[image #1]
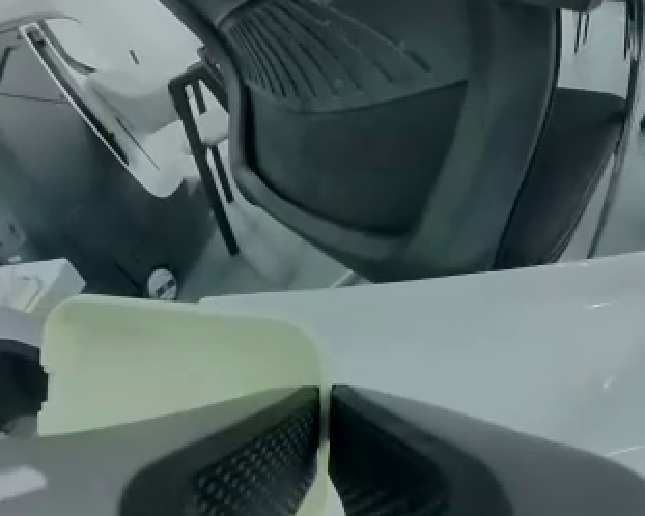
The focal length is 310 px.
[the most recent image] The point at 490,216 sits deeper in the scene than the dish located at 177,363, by 4.0 centimetres.
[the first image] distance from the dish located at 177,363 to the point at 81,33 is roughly 127.9 centimetres
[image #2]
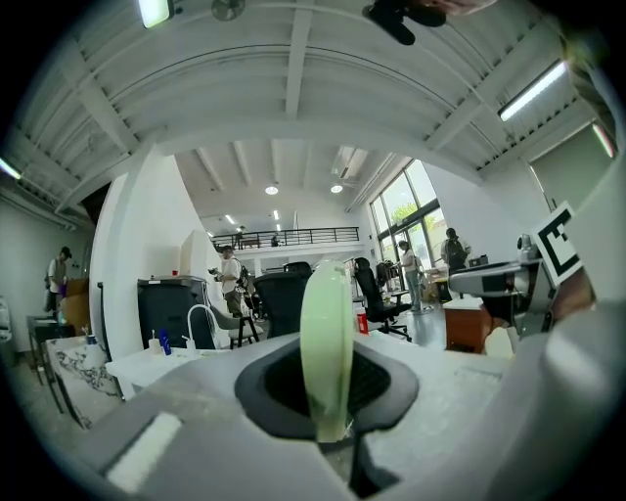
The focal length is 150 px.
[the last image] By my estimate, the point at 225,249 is 240.1 centimetres from the camera.
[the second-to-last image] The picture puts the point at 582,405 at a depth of 11.9 centimetres.
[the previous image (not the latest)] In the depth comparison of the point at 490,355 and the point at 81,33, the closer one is the point at 490,355.
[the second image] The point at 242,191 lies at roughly 600.3 centimetres from the camera.
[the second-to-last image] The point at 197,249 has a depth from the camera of 116.3 centimetres.
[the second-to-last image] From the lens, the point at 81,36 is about 75.6 centimetres away.
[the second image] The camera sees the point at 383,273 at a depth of 517.5 centimetres.
